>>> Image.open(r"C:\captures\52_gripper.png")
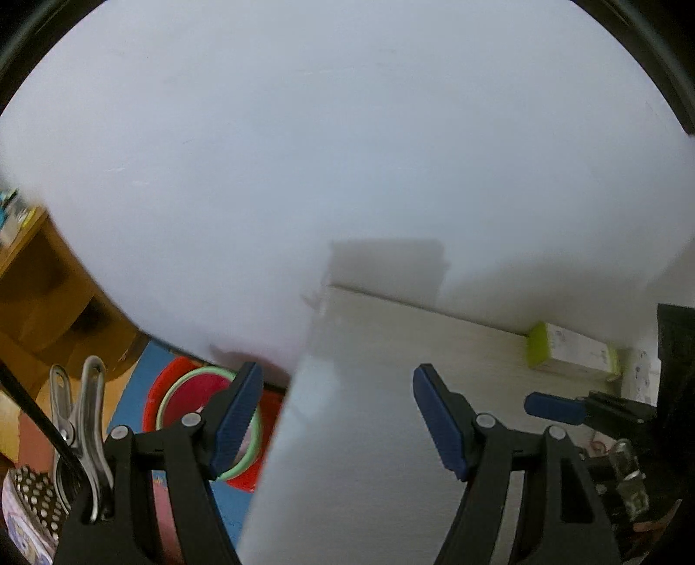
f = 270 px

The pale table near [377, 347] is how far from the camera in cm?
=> 28.0 cm
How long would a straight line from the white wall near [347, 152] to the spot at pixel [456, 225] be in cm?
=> 11.9 cm
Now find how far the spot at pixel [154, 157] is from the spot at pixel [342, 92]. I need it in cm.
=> 21.7 cm
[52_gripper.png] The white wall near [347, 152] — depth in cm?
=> 19.4 cm
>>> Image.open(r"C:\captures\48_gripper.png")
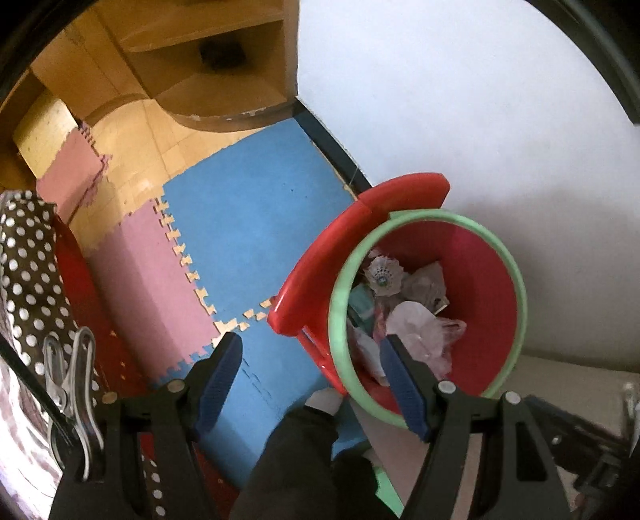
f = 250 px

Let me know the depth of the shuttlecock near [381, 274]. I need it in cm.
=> 37.3 cm
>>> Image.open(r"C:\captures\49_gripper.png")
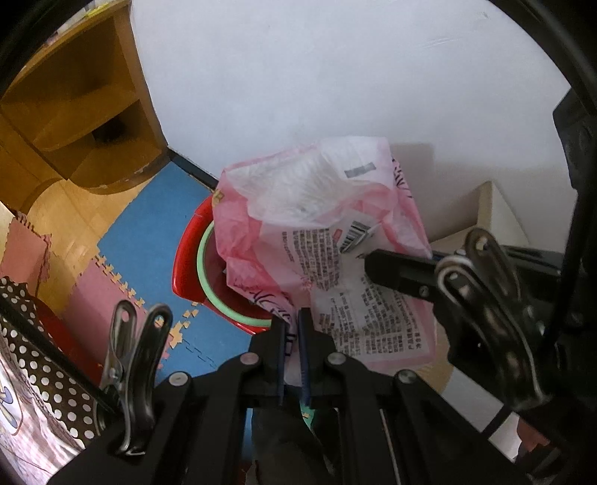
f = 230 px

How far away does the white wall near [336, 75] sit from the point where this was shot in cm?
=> 24.1 cm
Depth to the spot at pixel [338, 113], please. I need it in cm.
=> 30.2 cm
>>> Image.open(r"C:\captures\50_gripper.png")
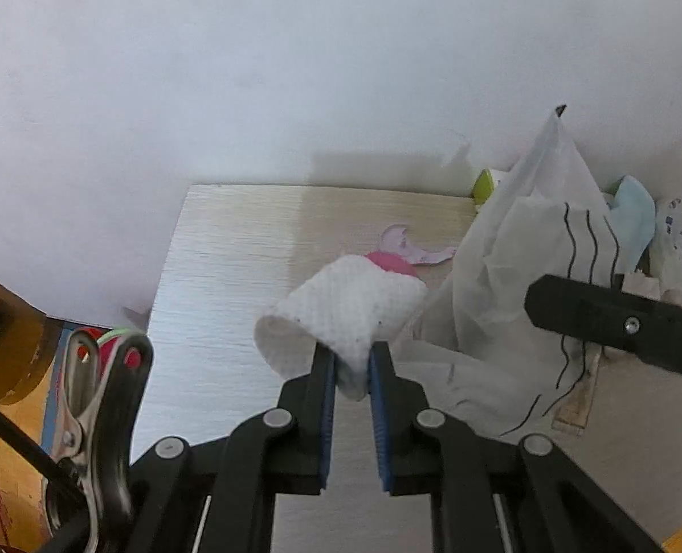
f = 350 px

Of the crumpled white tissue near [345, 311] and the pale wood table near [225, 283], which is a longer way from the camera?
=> The pale wood table
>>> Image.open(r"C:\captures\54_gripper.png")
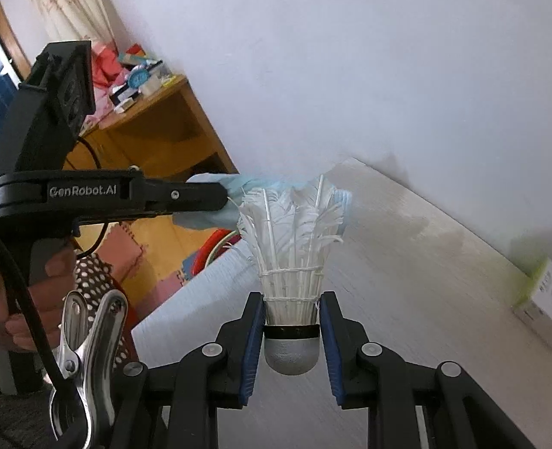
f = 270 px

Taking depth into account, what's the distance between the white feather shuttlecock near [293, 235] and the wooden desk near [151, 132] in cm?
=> 141.9 cm
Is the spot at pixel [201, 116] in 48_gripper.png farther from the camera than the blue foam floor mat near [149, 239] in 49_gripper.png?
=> No
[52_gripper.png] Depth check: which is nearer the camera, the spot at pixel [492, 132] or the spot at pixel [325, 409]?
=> The spot at pixel [492, 132]
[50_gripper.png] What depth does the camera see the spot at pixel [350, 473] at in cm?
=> 19.6 cm
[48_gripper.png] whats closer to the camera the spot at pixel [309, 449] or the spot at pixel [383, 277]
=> The spot at pixel [383, 277]
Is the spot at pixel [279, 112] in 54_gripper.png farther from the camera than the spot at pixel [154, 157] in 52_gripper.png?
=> Yes
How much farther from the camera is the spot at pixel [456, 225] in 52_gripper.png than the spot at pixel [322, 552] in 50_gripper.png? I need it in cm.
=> 5.5 cm
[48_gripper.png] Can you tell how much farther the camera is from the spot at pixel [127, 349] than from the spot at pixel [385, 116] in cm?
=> 18.9 cm
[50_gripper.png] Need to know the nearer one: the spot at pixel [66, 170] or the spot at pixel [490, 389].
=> The spot at pixel [490, 389]
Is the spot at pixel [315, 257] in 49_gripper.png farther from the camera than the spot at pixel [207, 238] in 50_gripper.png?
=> No
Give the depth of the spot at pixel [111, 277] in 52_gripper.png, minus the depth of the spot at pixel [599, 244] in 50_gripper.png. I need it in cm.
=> 44.4 cm
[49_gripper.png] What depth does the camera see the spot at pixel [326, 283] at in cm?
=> 13.6 cm
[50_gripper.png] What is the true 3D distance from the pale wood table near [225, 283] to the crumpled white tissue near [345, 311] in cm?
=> 13.3 cm
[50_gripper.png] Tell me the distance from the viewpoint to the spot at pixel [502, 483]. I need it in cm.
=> 6.8 cm
